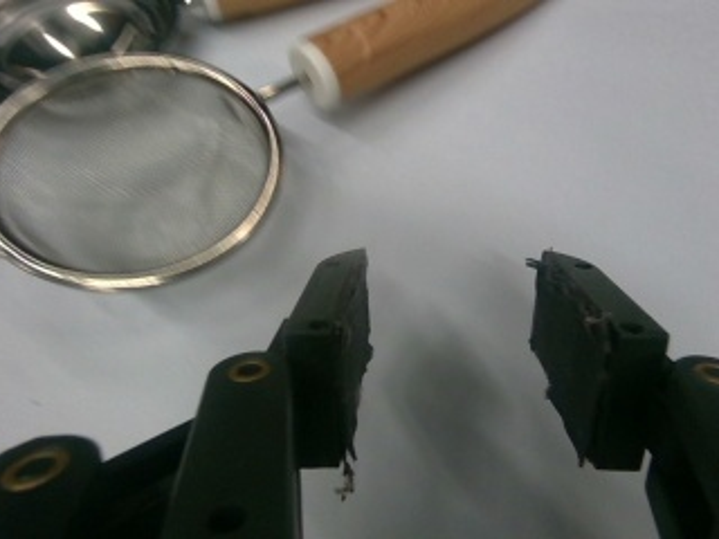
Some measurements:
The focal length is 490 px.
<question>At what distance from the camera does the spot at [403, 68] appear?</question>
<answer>0.151 metres</answer>
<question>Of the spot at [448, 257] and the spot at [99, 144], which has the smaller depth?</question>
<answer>the spot at [448, 257]</answer>
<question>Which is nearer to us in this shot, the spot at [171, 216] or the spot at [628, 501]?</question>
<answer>the spot at [628, 501]</answer>
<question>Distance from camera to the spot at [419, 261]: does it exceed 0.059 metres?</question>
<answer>yes</answer>
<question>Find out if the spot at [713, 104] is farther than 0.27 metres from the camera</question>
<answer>no</answer>
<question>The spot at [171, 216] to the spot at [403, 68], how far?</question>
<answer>0.084 metres</answer>
